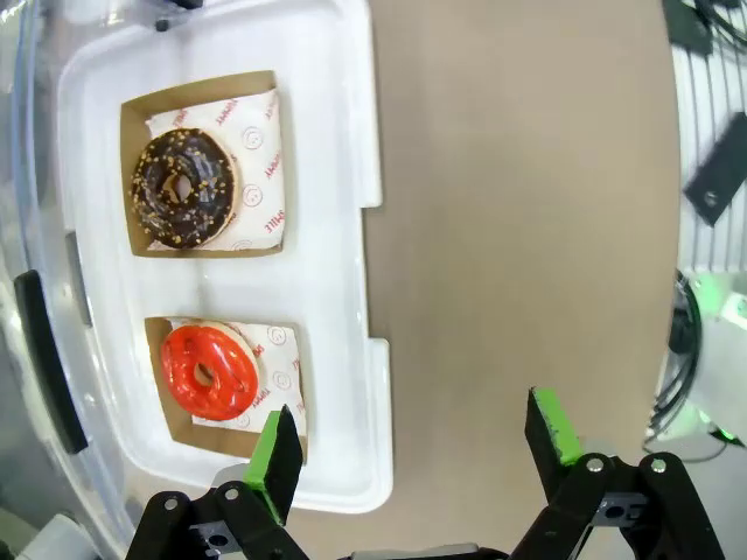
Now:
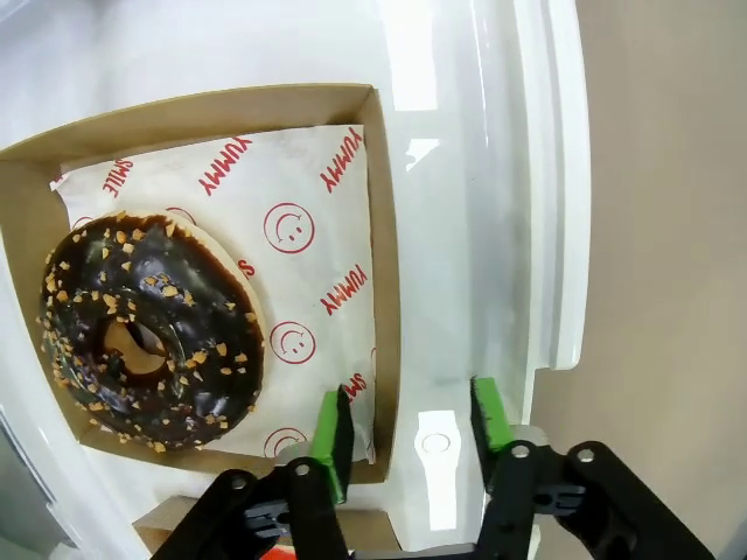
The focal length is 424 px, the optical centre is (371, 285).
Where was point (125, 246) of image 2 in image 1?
[181, 136]
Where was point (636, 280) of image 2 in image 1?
[433, 165]
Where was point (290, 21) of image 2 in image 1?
[257, 51]
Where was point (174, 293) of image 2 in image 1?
[199, 153]
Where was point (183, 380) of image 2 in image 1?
[197, 194]
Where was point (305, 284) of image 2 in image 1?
[258, 163]
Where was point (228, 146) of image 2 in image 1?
[228, 103]
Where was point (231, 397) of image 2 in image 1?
[216, 203]
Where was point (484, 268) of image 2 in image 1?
[336, 153]
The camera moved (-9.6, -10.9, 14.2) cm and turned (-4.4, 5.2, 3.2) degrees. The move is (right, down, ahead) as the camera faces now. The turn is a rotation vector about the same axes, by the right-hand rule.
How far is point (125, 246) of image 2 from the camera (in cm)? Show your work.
Same point in image 1: (181, 136)
Lens distortion: too large to triangulate
Depth by eye ≈ 11.7 cm
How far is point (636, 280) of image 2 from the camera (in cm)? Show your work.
Same point in image 1: (433, 165)
Lens distortion: too large to triangulate
Depth by eye ≈ 15.0 cm
